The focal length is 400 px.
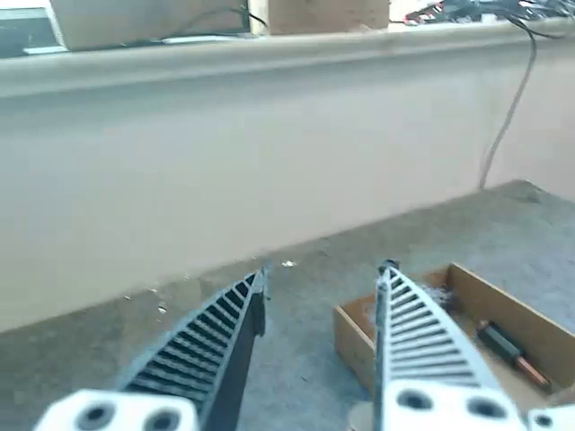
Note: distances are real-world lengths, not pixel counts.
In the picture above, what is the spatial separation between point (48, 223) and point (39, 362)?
0.144 m

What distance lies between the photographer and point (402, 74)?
1.868ft

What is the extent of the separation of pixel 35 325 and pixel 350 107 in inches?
17.91

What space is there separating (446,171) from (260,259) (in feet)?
1.225

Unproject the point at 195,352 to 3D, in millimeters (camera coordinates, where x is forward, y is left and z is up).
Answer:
(93, 21, -31)

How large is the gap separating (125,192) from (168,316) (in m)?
0.149

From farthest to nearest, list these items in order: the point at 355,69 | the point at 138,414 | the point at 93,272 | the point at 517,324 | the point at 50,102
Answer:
1. the point at 355,69
2. the point at 93,272
3. the point at 50,102
4. the point at 517,324
5. the point at 138,414

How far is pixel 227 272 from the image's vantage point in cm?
48.0

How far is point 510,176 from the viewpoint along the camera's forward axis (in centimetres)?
77.1

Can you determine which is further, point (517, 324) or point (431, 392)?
point (517, 324)

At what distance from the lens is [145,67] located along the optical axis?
42.0 cm

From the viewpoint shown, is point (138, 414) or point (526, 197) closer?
point (138, 414)

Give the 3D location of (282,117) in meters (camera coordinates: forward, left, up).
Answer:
(0.512, 0.006, 0.124)

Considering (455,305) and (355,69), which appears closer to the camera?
(455,305)

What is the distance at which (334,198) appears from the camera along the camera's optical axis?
0.600 meters

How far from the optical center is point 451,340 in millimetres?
86

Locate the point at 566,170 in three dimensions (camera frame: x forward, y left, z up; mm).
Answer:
(850, -584, 95)

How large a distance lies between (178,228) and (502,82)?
0.563 metres

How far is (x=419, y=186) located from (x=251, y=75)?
0.345 meters

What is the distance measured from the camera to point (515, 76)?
0.672 metres

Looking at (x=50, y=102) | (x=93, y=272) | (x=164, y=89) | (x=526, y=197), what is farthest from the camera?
(x=526, y=197)

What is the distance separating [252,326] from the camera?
0.117 m

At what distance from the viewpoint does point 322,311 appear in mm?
414
